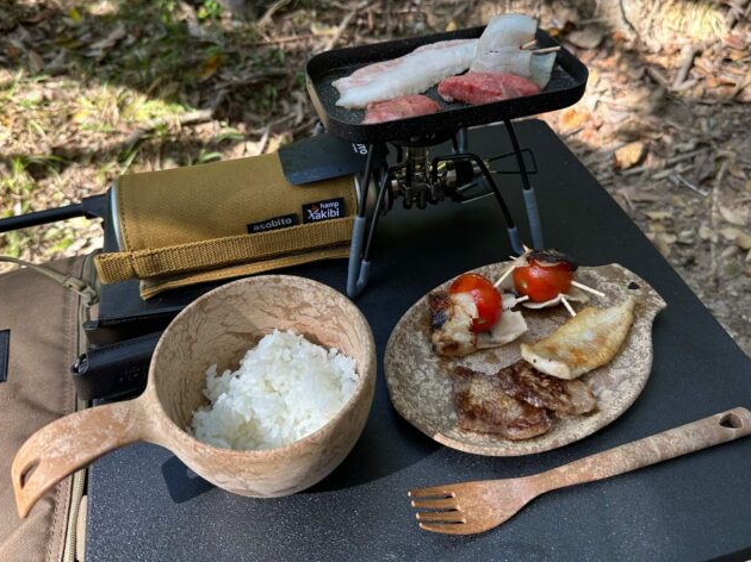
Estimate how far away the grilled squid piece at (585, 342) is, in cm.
36.0
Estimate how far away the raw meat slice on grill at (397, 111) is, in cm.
37.5
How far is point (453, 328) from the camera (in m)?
0.36
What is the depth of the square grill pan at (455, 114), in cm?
37.5
